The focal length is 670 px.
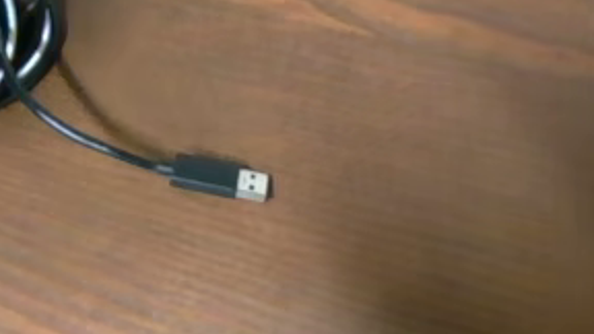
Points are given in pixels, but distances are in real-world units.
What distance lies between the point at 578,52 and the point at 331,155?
11.7cm

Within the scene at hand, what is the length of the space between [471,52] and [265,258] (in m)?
0.128

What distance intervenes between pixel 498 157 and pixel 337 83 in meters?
0.075

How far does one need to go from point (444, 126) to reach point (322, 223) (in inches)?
2.60

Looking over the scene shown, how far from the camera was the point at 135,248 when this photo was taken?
269mm

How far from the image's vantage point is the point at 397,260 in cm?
26.0

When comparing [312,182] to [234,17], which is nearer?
[312,182]

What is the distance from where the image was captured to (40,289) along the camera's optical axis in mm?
263

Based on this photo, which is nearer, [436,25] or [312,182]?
[312,182]

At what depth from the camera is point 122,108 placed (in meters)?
0.296

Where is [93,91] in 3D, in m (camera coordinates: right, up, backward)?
(-0.092, 0.034, -0.301)

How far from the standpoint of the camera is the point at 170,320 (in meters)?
0.255

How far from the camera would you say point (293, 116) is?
289mm

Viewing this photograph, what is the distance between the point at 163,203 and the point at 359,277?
86mm

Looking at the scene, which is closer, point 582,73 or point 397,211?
point 397,211

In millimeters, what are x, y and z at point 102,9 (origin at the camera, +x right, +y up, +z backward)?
(-93, 75, -320)

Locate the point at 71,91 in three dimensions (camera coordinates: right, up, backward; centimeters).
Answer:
(-10.2, 3.4, -30.2)

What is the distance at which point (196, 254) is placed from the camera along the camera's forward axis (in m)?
0.266

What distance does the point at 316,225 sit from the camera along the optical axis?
26.8 centimetres

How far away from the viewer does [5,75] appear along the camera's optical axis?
0.289m

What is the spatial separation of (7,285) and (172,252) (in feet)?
0.224

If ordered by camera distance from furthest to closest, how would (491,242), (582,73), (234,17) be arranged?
(234,17), (582,73), (491,242)

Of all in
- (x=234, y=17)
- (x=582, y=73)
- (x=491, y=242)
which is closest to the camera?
(x=491, y=242)
